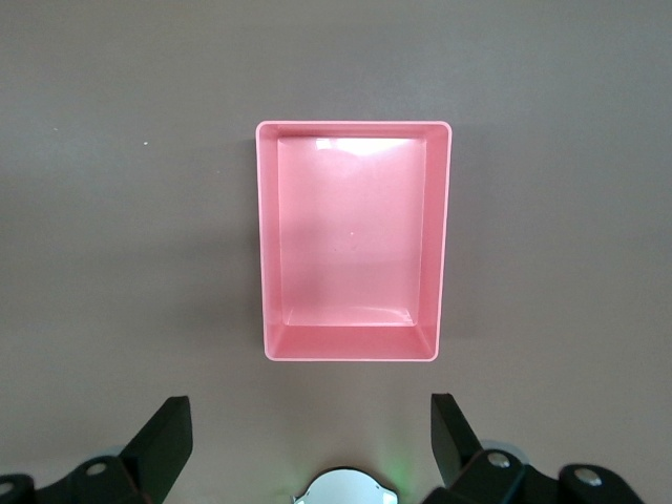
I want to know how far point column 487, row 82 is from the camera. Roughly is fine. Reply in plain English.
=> The camera is separated from point column 487, row 82 by 57 centimetres.
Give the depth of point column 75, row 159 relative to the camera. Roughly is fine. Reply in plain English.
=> The distance between the lens and point column 75, row 159 is 61 centimetres.
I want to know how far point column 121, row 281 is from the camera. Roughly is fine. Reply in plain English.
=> From where the picture was taken, point column 121, row 281 is about 65 centimetres away.
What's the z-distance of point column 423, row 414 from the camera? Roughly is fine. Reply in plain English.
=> The estimated depth of point column 423, row 414 from the camera is 70 centimetres.
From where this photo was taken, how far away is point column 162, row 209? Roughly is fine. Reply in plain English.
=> Looking through the camera, point column 162, row 209 is about 63 centimetres away.
